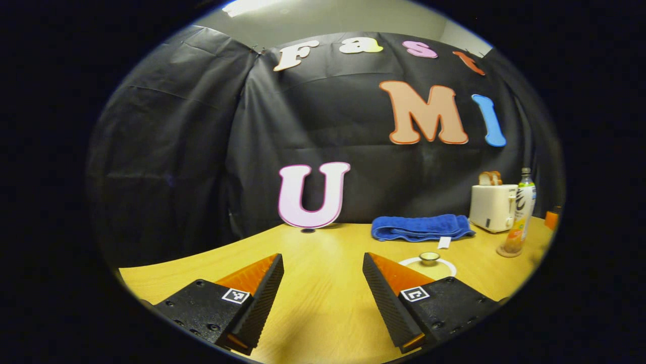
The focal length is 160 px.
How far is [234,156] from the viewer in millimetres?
678

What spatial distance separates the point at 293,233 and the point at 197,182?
1.536ft

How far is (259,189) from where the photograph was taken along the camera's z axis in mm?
708

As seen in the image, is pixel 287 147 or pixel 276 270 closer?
pixel 276 270

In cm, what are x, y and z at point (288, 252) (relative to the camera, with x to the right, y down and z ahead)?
(-9.2, 20.4, 38.8)

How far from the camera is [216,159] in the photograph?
0.615 meters

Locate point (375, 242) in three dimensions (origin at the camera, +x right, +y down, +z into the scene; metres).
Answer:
(0.159, 0.199, 0.442)

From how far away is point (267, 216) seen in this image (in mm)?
713

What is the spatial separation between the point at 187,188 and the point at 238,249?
14.60 inches

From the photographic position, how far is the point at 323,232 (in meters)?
0.581

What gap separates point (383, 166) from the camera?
622 millimetres

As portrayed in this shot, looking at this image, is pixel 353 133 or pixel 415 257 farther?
pixel 353 133

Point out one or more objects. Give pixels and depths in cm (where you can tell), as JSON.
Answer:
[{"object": "bottle", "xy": [520, 215]}, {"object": "table", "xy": [323, 323]}, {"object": "blue towel", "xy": [421, 227], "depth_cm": 44.5}, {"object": "toaster", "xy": [492, 207]}, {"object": "teacup", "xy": [429, 257]}]

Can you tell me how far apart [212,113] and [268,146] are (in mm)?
350

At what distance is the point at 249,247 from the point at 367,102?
0.753m

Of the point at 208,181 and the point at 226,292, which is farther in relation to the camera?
the point at 208,181

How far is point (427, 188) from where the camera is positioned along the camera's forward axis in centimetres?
57.3

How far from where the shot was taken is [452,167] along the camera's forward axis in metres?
0.520
